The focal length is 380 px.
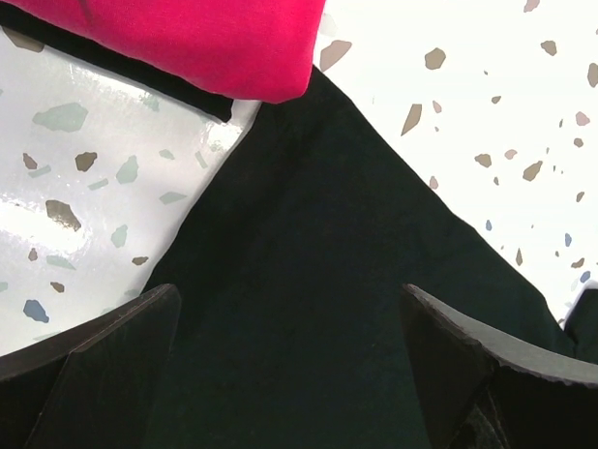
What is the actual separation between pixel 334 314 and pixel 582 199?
271mm

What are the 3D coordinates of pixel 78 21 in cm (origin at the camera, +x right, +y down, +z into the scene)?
(-8.4, -7.8, 14.6)

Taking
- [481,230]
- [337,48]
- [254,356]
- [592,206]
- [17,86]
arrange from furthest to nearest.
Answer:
[592,206]
[481,230]
[254,356]
[337,48]
[17,86]

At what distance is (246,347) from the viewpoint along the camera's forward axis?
260 mm

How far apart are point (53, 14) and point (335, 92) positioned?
154 millimetres

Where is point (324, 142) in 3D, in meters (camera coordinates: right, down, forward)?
(0.017, -0.054, 0.250)

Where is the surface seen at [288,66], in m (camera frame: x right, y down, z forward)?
(-0.005, -0.071, 0.170)

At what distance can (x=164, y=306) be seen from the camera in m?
0.133

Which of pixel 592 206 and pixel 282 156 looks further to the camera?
pixel 592 206

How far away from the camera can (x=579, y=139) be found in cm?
33.4

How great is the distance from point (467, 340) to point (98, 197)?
200 millimetres

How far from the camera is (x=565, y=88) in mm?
316

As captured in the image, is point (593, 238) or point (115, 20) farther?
point (593, 238)

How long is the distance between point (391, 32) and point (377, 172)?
0.307ft

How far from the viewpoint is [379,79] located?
255mm

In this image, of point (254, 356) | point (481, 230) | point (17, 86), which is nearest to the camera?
point (17, 86)

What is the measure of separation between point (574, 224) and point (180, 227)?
14.22 inches

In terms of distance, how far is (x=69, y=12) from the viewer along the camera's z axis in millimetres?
143

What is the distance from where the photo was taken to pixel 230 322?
0.252 m

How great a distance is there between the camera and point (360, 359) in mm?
296

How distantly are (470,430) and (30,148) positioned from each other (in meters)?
0.227

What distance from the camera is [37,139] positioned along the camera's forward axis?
19.6 cm
